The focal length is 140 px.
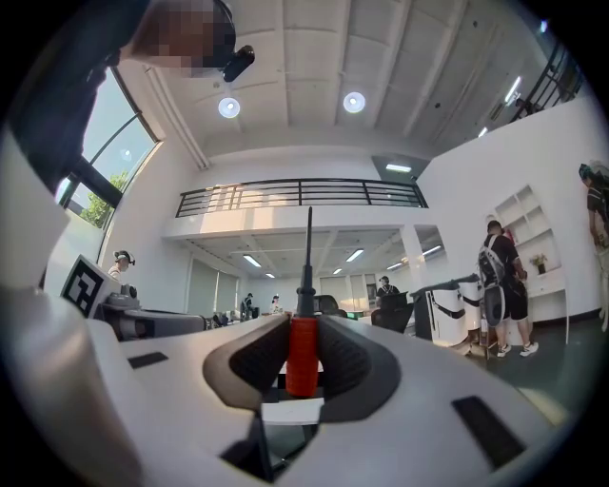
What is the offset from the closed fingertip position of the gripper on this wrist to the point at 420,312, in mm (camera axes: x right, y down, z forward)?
(1671, 958, 1554)

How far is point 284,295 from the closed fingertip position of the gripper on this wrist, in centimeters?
655.5

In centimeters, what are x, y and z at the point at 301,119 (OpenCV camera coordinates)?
(-18.5, -410.3, 384.4)

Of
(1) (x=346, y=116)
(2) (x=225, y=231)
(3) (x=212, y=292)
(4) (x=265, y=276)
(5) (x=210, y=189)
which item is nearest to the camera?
(2) (x=225, y=231)

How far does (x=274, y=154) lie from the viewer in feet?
12.149

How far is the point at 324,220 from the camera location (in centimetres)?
263.9

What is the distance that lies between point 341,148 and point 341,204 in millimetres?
2005

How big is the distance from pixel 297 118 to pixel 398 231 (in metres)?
4.719

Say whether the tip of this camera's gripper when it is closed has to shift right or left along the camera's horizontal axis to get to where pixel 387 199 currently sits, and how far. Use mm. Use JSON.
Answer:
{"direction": "right", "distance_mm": 1959}

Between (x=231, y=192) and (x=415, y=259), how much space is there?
425.9 centimetres

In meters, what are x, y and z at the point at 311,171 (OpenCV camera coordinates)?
(0.126, -1.867, 3.473)

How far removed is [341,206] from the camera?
273.6 centimetres

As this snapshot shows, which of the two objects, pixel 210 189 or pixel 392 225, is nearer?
pixel 392 225

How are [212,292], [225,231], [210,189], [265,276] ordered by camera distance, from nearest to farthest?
[225,231], [210,189], [212,292], [265,276]

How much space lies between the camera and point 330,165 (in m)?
3.580

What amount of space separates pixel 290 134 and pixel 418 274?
194.20 inches

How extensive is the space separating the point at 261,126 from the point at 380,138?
395.1cm

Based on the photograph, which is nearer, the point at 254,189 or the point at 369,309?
the point at 254,189

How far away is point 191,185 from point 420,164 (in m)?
7.572

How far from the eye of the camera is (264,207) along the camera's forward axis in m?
2.703

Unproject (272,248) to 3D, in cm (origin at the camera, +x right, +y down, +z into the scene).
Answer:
(-101.2, 15.0, 417.2)

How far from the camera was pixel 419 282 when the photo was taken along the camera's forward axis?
2.221 m

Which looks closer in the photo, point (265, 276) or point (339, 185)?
point (339, 185)

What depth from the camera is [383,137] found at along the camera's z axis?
385.7 centimetres

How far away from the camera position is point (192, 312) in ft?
10.709

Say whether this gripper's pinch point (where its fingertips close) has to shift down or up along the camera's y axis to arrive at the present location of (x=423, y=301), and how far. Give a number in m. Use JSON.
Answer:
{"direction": "down", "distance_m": 0.784}

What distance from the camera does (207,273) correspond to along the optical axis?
14.086ft
